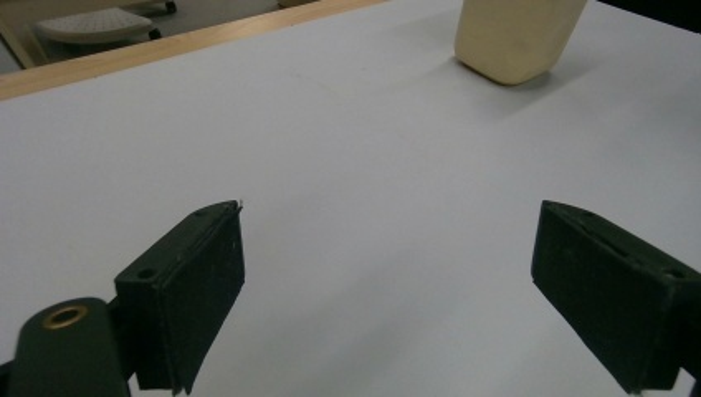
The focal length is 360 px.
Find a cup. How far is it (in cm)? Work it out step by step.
Pixel: (518, 38)
Edge pixels: (455, 43), (566, 43)
Apparent span = 566 - 455 = 111 px
Actual span ≈ 9.4 cm
Distance = focal length * actual span / apparent span = 360 * 9.4 / 111 = 30.5 cm
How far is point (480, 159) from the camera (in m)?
0.260
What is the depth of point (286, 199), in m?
0.228
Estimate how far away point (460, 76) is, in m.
0.338
